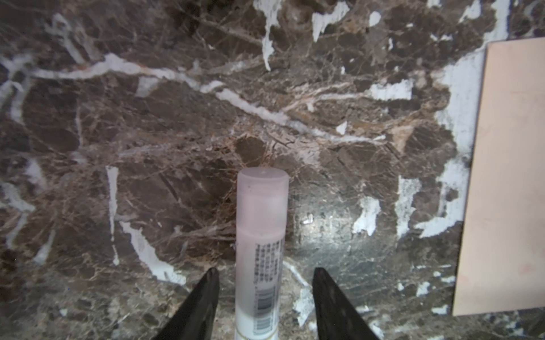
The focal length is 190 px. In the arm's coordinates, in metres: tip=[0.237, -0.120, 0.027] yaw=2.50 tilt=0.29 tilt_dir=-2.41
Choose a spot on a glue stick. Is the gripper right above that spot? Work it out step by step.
Glue stick: pixel (262, 206)
Going straight down, the gripper lands at: (263, 279)
Offset right in the picture ≈ 0.000 m
Offset up in the picture ≈ 0.037 m
Picture right, in the arm's axes = (cos(yaw), sin(yaw)) = (cos(2.50), sin(2.50)) = (-0.801, 0.598)
Picture up, in the arm's axes = (-sin(yaw), cos(yaw)) = (-0.598, -0.801)
Move = offset right * picture right + offset up * picture up = 0.000 * (-0.801, 0.598) + 0.037 * (-0.598, -0.801) = (-0.022, -0.030) m
Target = tip + move = (0.237, -0.120) + (-0.022, -0.030) = (0.215, -0.150) m
Length of the move = sqrt((-0.022)^2 + (-0.030)^2) = 0.037 m
Lined up (within 0.02 m)? 0.037 >= 0.02, so no
